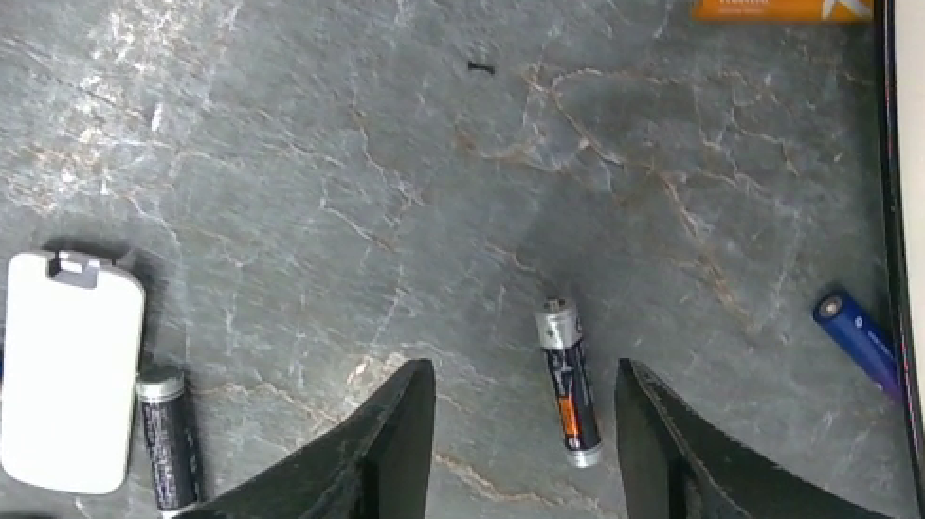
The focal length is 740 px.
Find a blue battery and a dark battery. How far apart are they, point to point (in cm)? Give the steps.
Blue battery: pixel (842, 319), depth ~ 17.7 cm
Dark battery: pixel (167, 423), depth ~ 16.5 cm
Difference in the image plane ~ 15.8 cm
Depth difference = 17.7 - 16.5 = 1.2 cm
Distance = sqrt(difference in the image plane**2 + depth difference**2) = sqrt(15.8**2 + 1.2**2) = 15.8 cm
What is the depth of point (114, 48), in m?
0.148
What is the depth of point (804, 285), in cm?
18.3
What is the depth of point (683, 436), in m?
0.102
